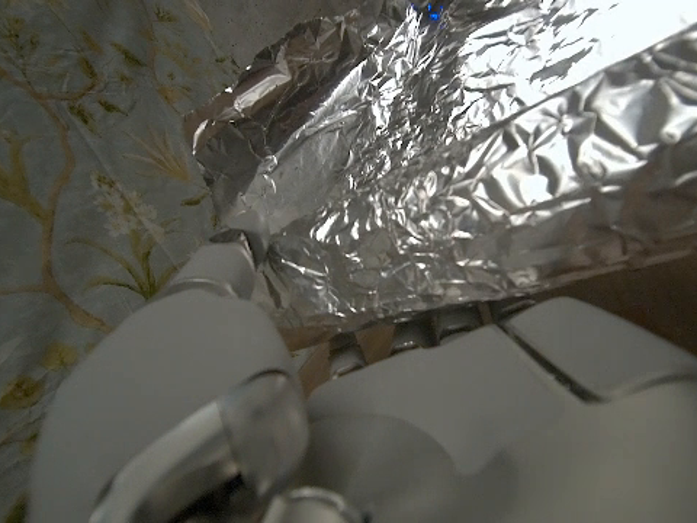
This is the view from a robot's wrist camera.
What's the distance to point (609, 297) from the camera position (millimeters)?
Roughly 245 mm.

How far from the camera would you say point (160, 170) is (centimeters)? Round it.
Depth: 51 cm.

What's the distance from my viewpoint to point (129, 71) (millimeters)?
The camera is 543 mm from point (129, 71).

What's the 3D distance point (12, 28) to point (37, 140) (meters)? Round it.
It comes to 0.15 m.

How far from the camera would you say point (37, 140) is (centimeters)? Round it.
The camera is 39 cm from point (37, 140).

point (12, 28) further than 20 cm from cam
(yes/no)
Yes.

